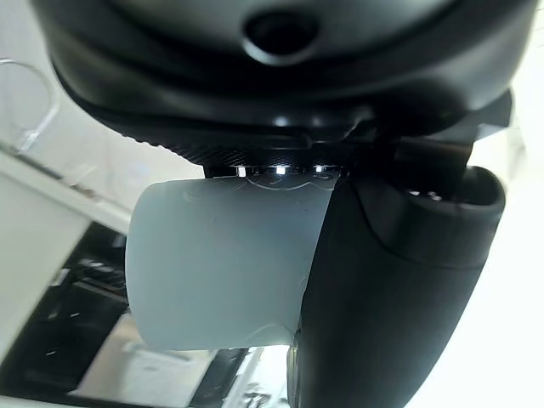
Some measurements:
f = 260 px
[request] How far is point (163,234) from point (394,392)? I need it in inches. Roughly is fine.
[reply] 3 in
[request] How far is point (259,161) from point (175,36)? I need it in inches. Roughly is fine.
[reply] 2 in
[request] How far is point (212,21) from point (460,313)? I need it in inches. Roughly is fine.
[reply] 3 in
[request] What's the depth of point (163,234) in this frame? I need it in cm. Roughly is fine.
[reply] 9 cm
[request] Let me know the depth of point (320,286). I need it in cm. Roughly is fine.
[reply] 7 cm
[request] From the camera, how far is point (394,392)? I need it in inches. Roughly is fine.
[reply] 3 in
